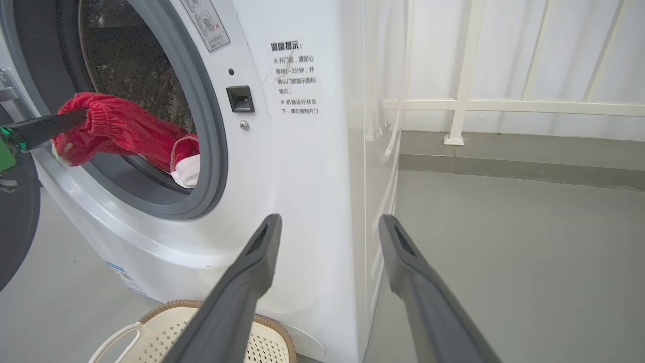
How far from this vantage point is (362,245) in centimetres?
24.5

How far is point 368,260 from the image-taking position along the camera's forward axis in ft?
0.962

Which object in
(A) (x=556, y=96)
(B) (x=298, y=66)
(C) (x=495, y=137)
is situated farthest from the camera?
(C) (x=495, y=137)

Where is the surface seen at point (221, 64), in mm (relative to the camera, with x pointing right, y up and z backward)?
(-77, 91, -192)

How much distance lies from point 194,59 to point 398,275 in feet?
0.718

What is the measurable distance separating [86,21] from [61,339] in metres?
0.642

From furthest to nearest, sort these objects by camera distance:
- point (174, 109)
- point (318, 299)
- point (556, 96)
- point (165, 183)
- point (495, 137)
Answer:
point (495, 137) → point (556, 96) → point (174, 109) → point (165, 183) → point (318, 299)

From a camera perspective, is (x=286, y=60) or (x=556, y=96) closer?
(x=286, y=60)

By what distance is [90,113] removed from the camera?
10.55 inches

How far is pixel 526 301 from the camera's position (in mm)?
466

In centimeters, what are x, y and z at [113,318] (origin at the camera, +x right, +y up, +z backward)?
(-46.8, -31.2, -53.5)

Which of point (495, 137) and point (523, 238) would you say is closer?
point (523, 238)

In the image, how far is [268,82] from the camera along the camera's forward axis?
165mm

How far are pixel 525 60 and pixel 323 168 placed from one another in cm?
98.0

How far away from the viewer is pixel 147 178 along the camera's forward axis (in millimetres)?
401

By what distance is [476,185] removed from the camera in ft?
2.639

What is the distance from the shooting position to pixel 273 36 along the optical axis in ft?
0.486

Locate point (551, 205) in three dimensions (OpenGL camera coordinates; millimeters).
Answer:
(675, -73, -693)

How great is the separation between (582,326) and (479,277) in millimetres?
178

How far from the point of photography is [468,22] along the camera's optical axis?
2.462 feet

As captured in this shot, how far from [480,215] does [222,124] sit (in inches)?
28.71

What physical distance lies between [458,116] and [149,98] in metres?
0.911

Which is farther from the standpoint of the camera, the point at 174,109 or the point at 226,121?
the point at 174,109
